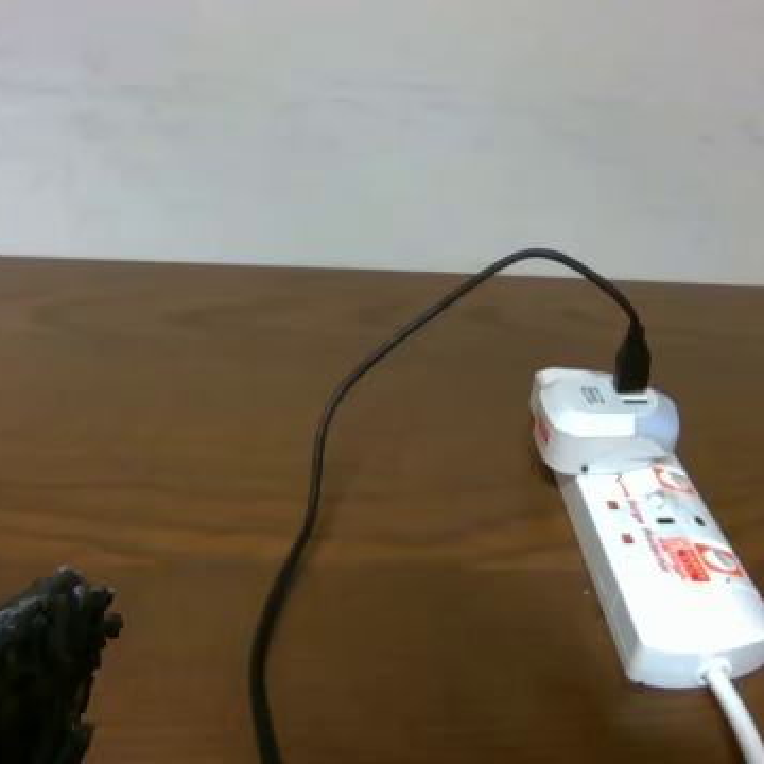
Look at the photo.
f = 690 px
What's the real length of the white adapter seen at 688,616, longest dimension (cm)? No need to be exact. 15 cm
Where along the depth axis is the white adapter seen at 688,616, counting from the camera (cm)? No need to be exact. 27 cm
